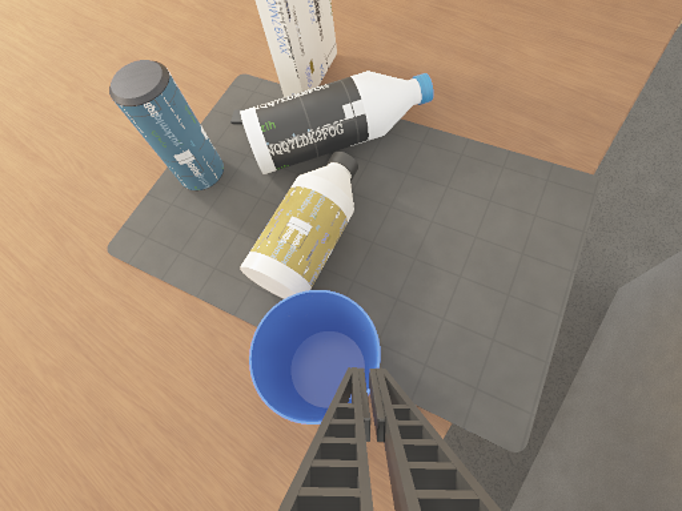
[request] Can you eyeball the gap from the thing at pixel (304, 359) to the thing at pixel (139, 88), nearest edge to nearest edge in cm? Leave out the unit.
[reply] 19.4
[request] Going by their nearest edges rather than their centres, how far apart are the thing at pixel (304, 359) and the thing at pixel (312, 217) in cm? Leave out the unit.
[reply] 1.3
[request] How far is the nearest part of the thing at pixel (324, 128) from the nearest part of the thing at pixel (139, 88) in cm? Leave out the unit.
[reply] 4.2
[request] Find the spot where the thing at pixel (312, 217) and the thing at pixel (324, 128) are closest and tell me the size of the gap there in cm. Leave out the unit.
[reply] 1.5
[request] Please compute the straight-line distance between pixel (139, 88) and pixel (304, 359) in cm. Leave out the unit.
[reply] 27.1
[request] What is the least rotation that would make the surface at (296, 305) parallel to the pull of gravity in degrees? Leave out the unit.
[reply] 4
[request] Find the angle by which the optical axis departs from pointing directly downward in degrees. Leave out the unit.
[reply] 25
